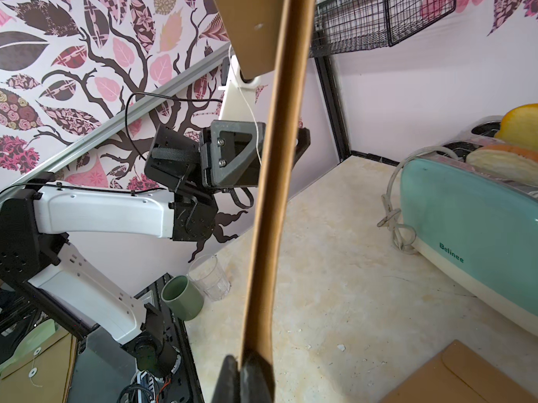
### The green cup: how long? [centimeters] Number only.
11.2

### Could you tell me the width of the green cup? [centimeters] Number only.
7.9

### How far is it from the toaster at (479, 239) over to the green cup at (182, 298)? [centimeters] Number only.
56.4

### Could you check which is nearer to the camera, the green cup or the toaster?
toaster

